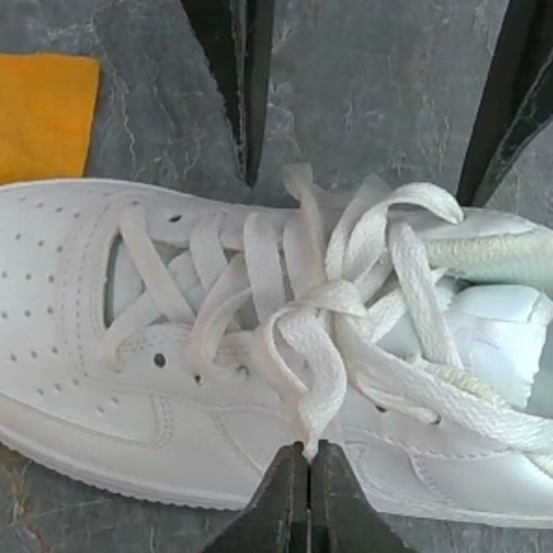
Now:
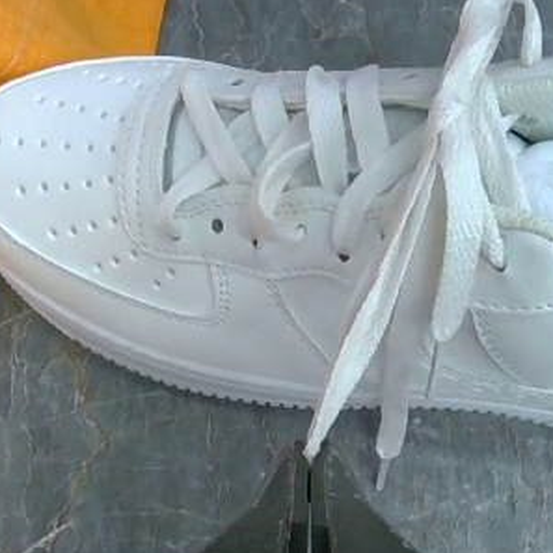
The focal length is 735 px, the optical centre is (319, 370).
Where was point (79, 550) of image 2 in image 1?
out of view
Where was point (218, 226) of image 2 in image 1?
[161, 361]
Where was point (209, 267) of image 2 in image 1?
[152, 397]
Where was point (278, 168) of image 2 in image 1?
[218, 314]
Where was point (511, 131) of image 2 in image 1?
[441, 278]
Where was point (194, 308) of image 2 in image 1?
[137, 433]
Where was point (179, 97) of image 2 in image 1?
[117, 233]
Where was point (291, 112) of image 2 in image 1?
[229, 254]
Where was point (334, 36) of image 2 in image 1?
[263, 139]
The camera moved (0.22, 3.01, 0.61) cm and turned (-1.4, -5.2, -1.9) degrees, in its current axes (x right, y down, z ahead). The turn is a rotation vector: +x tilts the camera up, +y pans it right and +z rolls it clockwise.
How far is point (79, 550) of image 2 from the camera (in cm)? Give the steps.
Match in image 1: out of view, so can't triangulate
Depth by eye ~ 25.7 cm
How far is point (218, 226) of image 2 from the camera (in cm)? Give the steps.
Match in image 1: (161, 361)
Lens distortion: small
With the camera's turn undone = (161, 361) rotated by (1.4, 5.2, 1.9) degrees = (230, 339)
Parallax in y = 339 - 226 = 113 px
Pixels from centre = 339 - 370 = -31 px
Depth = (focal length * move down - pixels from centre * move ahead) / parallax = (735 * 3.01 - (-31) * 0.61) / 113 = (2212.35 - (-18.91)) / 113 = 2231.26 / 113 = 19.7 cm
